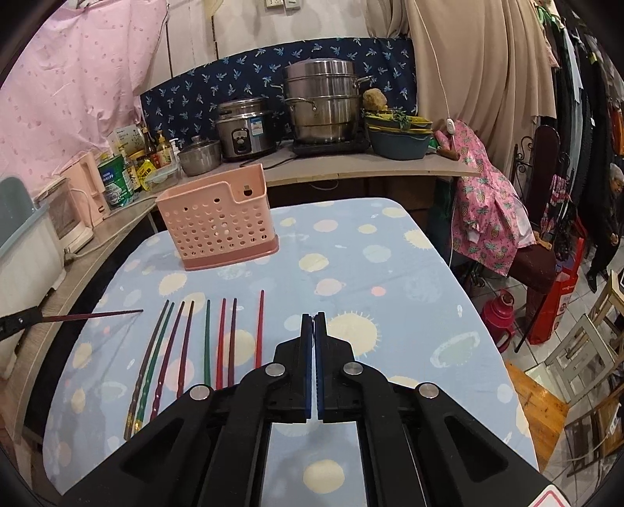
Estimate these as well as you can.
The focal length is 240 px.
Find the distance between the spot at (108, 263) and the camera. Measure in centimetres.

about 43.2 centimetres

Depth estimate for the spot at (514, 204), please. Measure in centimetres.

about 71.0 centimetres

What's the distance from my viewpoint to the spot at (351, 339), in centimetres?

about 26.3 centimetres

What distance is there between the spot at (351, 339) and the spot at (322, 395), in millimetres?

about 204 millimetres

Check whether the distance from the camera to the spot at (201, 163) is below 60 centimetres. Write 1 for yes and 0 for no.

0

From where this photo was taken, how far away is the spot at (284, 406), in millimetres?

about 65 millimetres

